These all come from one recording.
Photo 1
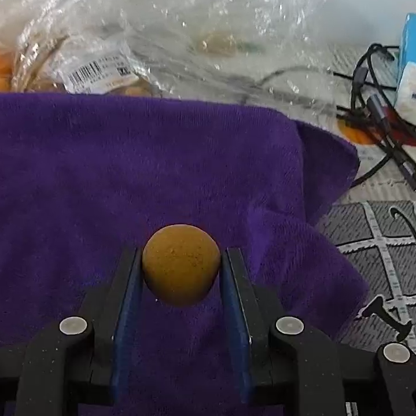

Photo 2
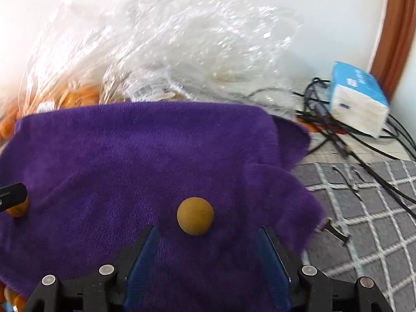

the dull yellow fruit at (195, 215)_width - 0.027 meters.
